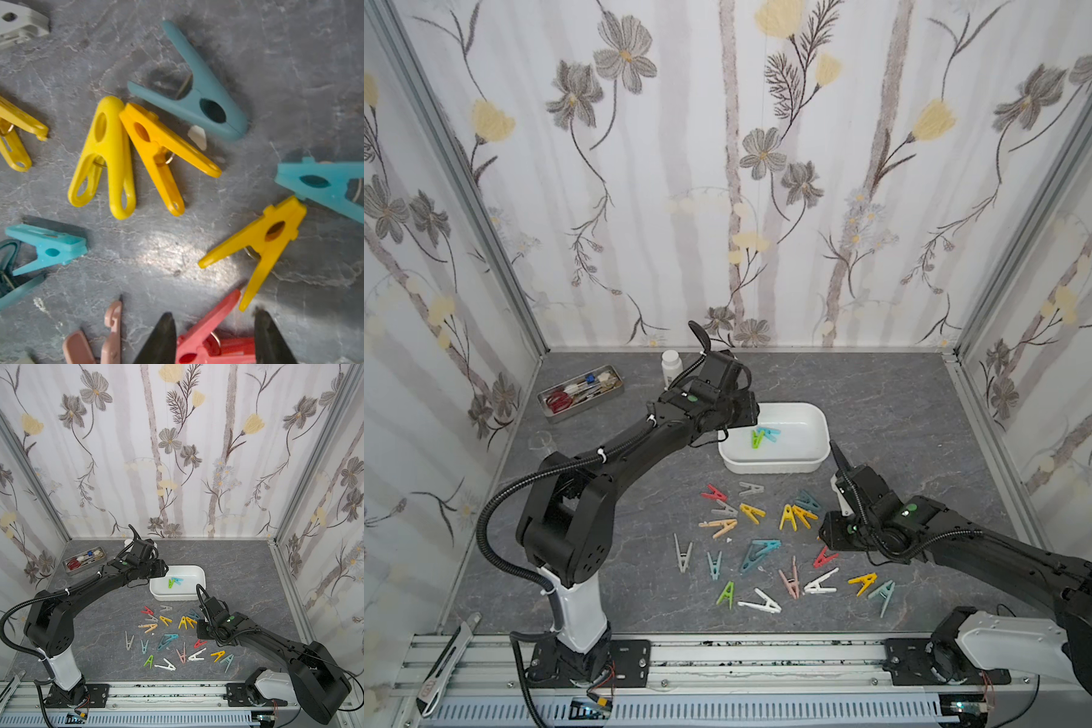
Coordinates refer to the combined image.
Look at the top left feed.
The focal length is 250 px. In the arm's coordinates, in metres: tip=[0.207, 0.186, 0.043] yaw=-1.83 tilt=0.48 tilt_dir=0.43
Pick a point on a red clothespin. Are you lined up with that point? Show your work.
Red clothespin: at (210, 350)
Spot straight below the gripper: (232, 288)
Error right in the image ≈ -0.010 m
Error up in the image ≈ -0.030 m
Image right, in the arm's axes = (cos(yaw), sin(yaw)) = (cos(-1.83), sin(-1.83)) = (-0.256, -0.967)
Image up, in the arm's axes = (-sin(yaw), cos(yaw)) = (0.967, -0.256)
Move = error right * image right + error up * image up = -0.010 * (-0.256, -0.967) + (-0.030) * (0.967, -0.256) = (-0.026, 0.017) m
Target = tip + move = (0.207, 0.186) + (-0.026, 0.017) = (0.181, 0.203) m
Length of the move = sqrt((-0.026)^2 + 0.017^2) = 0.031 m
Lined up (within 0.02 m)? 0.031 >= 0.02, so no
